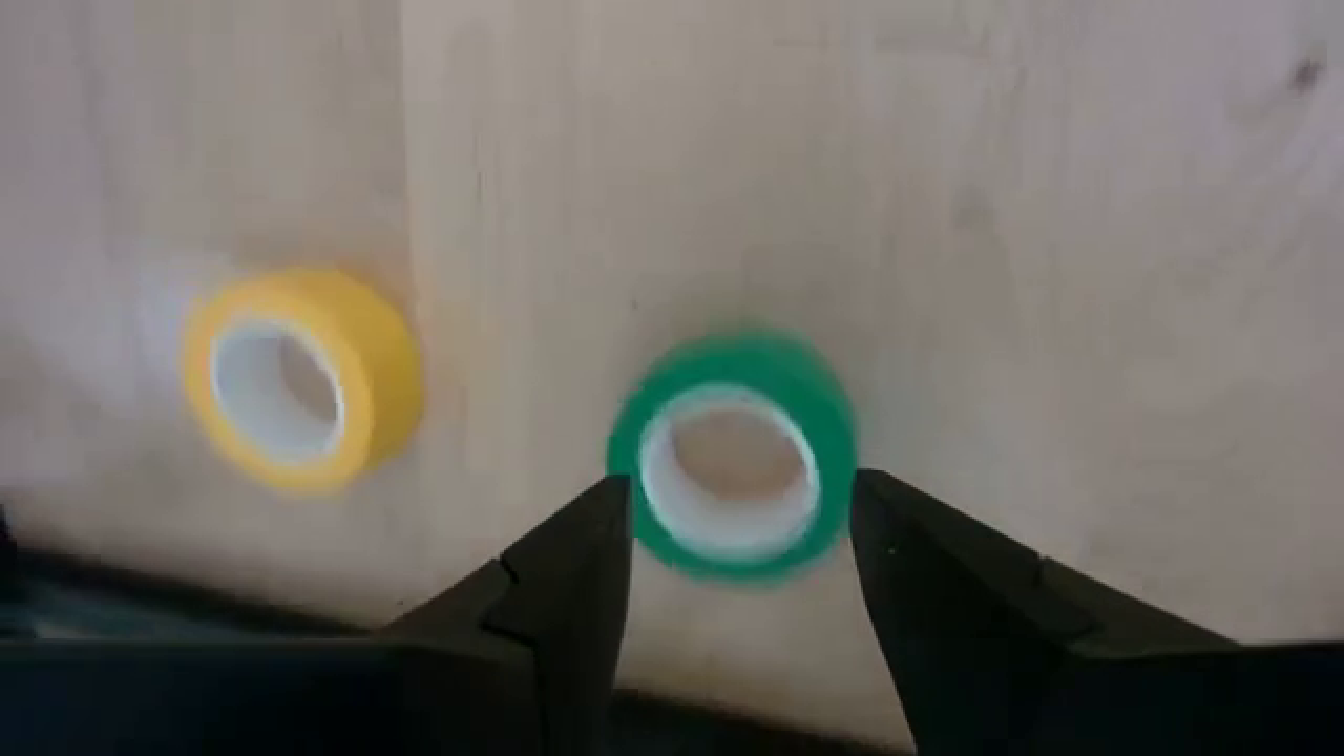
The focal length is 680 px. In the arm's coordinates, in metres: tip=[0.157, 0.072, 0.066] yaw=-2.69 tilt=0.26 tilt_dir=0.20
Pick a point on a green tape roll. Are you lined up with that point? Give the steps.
Green tape roll: pixel (733, 454)
Going straight down, the gripper lands at: (778, 400)
Offset right in the image ≈ -0.013 m
Offset up in the image ≈ -0.024 m
Image right, in the arm's axes = (cos(yaw), sin(yaw)) = (cos(-2.69), sin(-2.69)) = (-0.900, -0.436)
Image up, in the arm's axes = (-sin(yaw), cos(yaw)) = (0.436, -0.900)
Move = offset right × image right + offset up × image up = -0.013 × (-0.900, -0.436) + (-0.024) × (0.436, -0.900) = (0.001, 0.027) m
Target = tip + move = (0.157, 0.072) + (0.001, 0.027) = (0.158, 0.099) m
Length of the move = √(0.001² + 0.027²) = 0.027 m
Lined up (within 0.02 m)? 0.027 ≥ 0.02, so no
